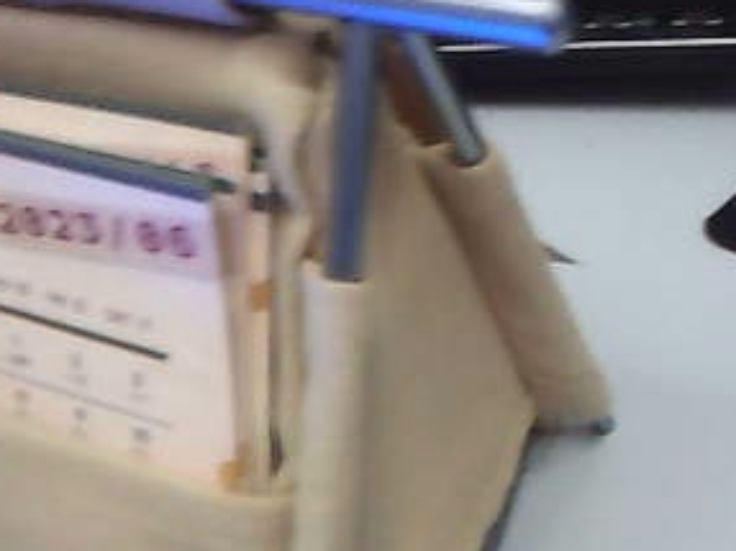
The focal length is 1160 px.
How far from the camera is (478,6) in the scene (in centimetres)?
14.5

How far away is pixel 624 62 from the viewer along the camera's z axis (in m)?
0.372

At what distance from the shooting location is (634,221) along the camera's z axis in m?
0.333

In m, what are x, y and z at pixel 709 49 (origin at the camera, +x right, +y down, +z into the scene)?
(0.106, -0.071, 0.358)

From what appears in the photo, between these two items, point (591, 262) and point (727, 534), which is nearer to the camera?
point (727, 534)

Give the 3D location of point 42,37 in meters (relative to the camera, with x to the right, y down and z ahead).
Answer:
(-0.047, -0.035, 0.181)

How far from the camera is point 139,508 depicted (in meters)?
0.188

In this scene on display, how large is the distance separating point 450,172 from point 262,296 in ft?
0.150

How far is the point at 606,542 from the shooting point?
0.809ft

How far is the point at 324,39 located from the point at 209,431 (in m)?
0.061

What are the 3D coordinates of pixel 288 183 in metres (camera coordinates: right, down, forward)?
(-0.011, -0.013, 0.163)

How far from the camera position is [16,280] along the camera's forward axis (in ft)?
0.624

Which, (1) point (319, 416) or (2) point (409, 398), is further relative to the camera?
(2) point (409, 398)

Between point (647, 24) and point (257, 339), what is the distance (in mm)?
235

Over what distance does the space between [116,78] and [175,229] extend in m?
0.024

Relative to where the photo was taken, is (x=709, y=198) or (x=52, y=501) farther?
(x=709, y=198)

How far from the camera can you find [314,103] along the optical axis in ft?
0.529

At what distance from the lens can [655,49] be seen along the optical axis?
1.193 feet

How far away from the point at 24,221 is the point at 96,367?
0.024 m

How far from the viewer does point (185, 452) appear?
183mm

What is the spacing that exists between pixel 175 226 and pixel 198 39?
26mm

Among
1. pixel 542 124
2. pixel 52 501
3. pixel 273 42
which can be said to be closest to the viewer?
pixel 273 42

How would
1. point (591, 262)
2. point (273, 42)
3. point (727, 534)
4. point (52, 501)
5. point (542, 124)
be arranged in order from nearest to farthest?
point (273, 42), point (52, 501), point (727, 534), point (591, 262), point (542, 124)
